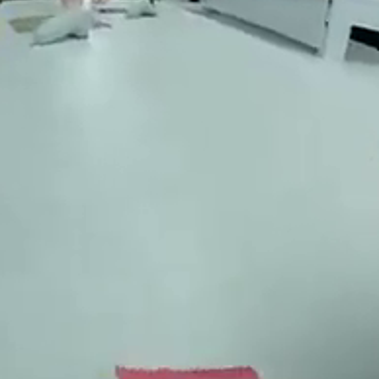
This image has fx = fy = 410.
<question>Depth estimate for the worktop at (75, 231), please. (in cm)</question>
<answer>21.7 centimetres</answer>
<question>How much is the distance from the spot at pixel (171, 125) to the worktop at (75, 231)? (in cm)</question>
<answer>17.3 centimetres</answer>
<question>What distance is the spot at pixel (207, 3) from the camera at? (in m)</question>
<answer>1.318 metres</answer>
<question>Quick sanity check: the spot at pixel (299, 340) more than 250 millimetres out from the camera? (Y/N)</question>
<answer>N</answer>
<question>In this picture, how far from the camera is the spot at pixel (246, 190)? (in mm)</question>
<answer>277 millimetres</answer>
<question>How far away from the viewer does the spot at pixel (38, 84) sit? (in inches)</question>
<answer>17.2 inches</answer>
